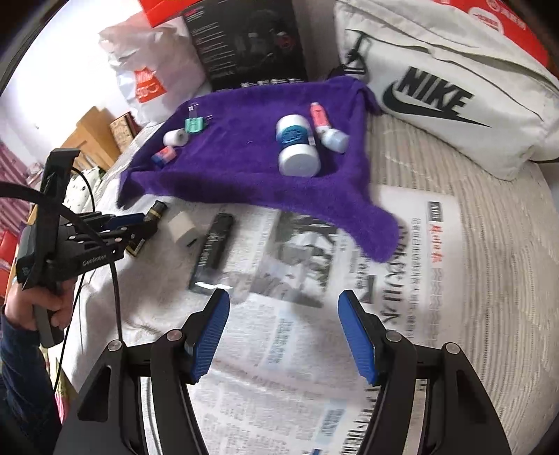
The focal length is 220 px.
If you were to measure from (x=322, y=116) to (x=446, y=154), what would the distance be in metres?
0.168

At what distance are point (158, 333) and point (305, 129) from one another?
0.809 ft

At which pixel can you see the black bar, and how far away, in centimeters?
(213, 245), 18.6 centimeters

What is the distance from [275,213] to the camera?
0.661 ft

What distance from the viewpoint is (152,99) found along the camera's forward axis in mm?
322

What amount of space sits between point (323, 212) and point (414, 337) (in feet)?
0.409

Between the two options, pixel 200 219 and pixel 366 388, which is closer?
pixel 366 388

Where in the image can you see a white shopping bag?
(150, 70)

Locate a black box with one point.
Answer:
(248,39)

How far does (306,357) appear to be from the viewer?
13.4 centimetres

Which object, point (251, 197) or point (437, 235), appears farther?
point (251, 197)

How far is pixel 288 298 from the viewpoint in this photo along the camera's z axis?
6.35 inches

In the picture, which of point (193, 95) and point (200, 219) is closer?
point (200, 219)

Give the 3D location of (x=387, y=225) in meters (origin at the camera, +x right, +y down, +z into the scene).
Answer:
(0.075, -0.009, 0.144)

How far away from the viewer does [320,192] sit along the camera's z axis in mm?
162

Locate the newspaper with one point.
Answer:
(402, 280)

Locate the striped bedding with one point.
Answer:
[489,263]

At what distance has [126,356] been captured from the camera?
5.7cm

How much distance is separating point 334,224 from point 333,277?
0.047m

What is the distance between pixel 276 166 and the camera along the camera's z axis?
22.5 cm

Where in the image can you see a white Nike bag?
[454,91]

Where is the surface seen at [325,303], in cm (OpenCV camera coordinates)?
(3.1, 4.9, 15.3)

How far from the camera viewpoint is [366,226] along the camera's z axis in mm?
151
